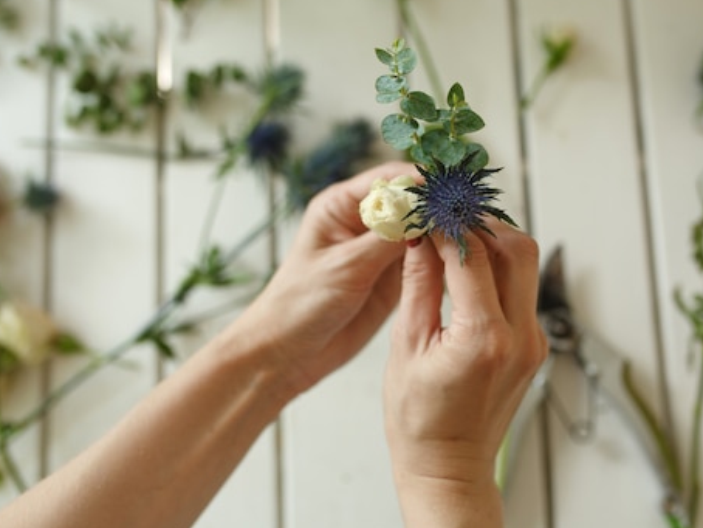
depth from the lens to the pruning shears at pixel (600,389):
0.635 metres
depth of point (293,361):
0.521 metres
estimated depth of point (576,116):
0.684 metres
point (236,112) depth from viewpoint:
0.663 metres
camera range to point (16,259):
0.640 metres
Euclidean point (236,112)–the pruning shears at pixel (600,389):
0.298 metres
